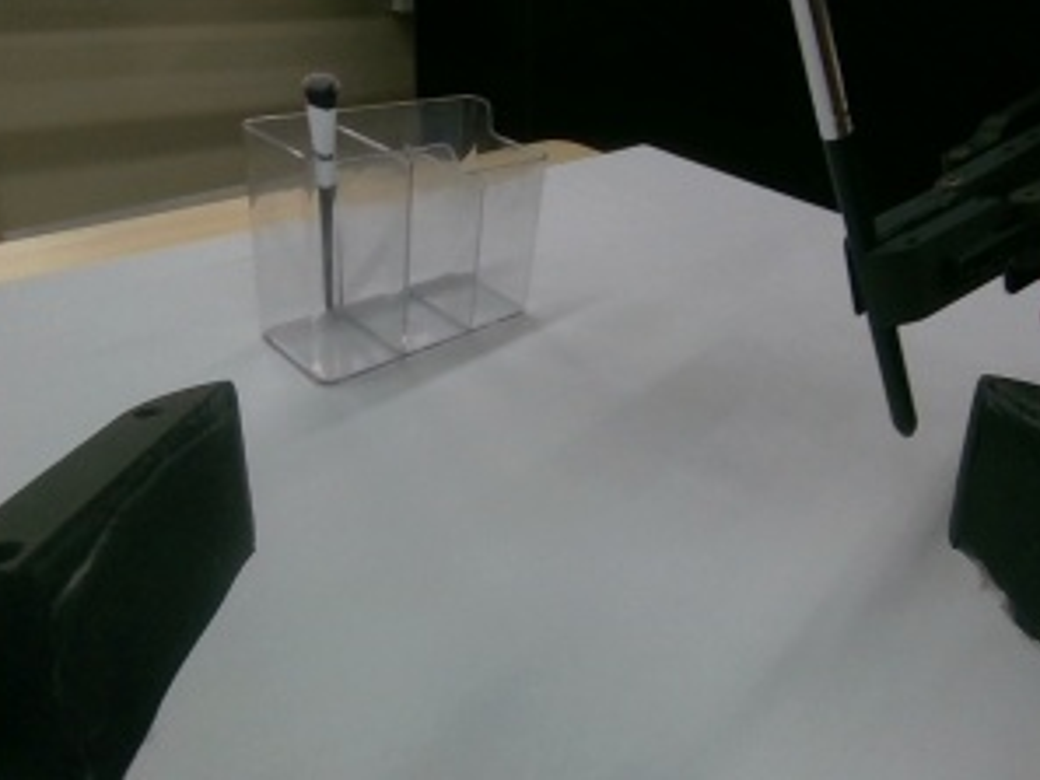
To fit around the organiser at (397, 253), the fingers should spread 5.2 in.
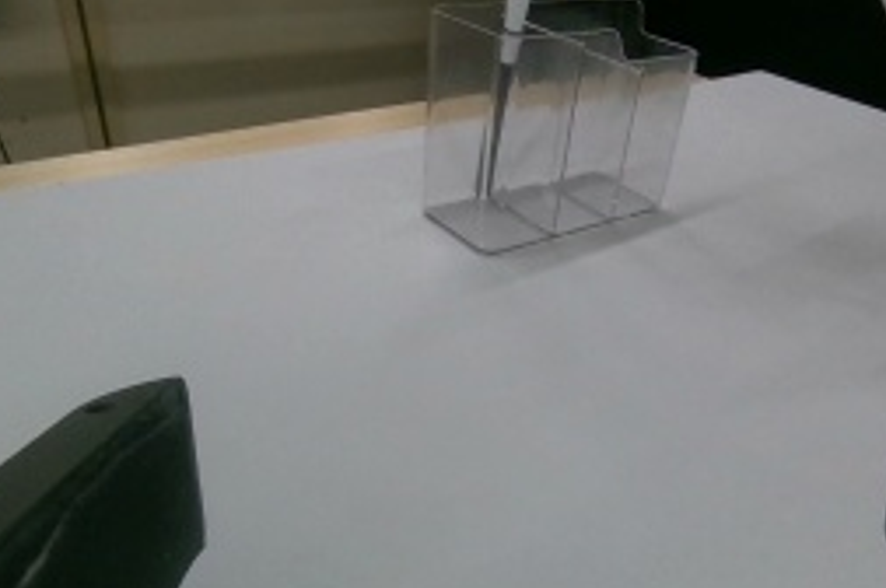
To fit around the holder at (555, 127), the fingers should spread 5.1 in.
